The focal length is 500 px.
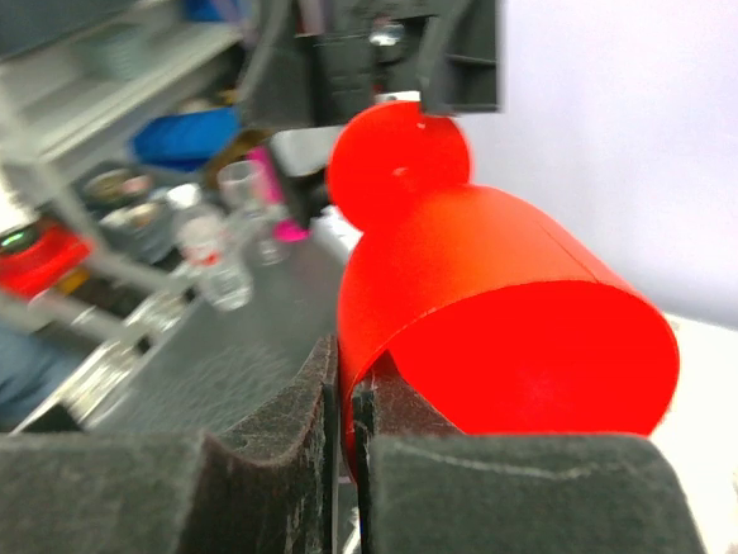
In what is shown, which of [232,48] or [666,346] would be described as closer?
[666,346]

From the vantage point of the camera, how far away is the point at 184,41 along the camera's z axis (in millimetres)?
2525

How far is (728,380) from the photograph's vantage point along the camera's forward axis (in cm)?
63.1

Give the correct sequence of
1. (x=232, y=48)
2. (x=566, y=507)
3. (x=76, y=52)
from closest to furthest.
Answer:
(x=566, y=507) → (x=76, y=52) → (x=232, y=48)

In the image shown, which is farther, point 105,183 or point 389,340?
point 105,183

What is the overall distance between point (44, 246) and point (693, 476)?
3.521 feet

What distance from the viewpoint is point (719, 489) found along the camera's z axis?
0.540 m

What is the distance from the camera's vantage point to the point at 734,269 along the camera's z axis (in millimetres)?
664

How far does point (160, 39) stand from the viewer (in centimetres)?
253.5

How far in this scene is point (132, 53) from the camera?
7.030ft

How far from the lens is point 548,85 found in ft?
2.024

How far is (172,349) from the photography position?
81.0 cm

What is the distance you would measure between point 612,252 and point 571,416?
2.141 ft

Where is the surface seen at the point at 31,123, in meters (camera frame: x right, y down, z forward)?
(-1.392, -0.630, 2.054)

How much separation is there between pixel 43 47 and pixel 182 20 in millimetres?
1094

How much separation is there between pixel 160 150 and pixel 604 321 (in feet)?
8.625

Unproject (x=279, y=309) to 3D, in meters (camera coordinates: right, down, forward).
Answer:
(-0.151, 0.055, 0.839)

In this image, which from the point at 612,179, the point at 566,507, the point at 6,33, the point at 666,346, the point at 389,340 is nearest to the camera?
the point at 566,507

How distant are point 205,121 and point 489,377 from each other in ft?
8.877

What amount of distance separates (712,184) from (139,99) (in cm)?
215.6

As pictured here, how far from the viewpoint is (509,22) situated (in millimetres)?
588

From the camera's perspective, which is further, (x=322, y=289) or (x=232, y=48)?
(x=232, y=48)

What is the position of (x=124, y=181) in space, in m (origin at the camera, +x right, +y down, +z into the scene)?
(-1.192, -0.463, 2.438)
